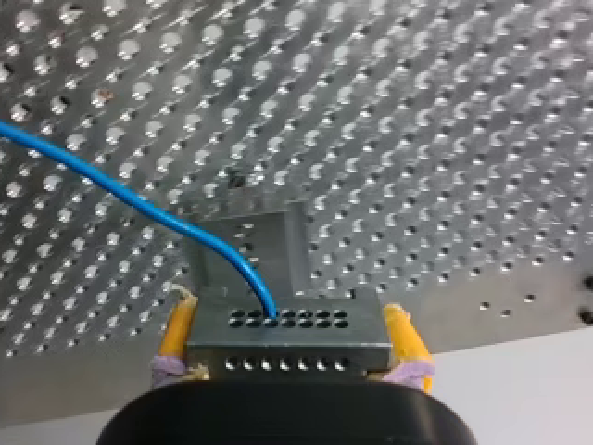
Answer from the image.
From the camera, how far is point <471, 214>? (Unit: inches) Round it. 12 in
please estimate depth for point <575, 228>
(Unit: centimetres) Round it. 33 cm
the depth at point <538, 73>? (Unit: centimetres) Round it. 28 cm
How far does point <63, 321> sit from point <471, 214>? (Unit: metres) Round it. 0.24 m
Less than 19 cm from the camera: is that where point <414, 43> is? nope
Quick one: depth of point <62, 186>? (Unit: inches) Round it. 11 in
